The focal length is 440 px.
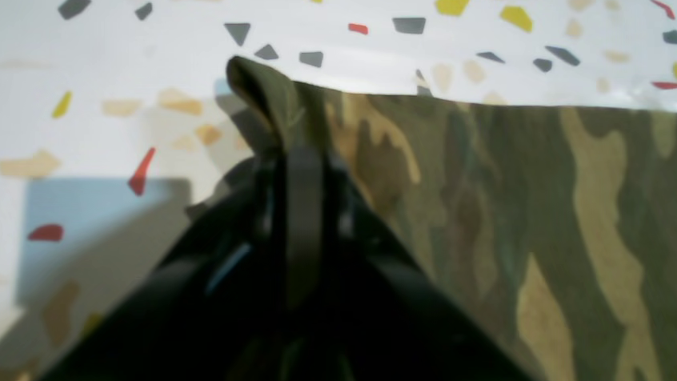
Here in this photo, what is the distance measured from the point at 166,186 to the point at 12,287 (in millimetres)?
56

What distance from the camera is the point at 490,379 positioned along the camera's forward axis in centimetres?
6.0

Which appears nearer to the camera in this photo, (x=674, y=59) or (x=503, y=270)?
(x=503, y=270)

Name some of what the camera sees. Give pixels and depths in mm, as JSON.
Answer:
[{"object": "T-shirt", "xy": [272, 100], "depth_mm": 145}]

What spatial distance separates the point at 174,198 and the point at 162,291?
0.080 metres

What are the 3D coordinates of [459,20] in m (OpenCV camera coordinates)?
(0.055, -0.078, 0.211)

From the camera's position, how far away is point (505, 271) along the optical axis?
6.07 inches

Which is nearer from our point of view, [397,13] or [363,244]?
[363,244]

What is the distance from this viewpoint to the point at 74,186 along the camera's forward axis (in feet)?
0.454

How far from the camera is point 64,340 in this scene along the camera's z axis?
119 mm

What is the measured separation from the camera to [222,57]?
6.82 inches

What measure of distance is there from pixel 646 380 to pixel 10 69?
0.816 ft

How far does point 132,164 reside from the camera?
0.146 meters

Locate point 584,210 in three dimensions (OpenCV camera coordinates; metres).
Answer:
(0.092, 0.008, 0.172)

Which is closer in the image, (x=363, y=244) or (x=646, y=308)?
(x=363, y=244)

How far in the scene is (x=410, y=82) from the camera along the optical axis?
0.189 m

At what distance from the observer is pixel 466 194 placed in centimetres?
16.2
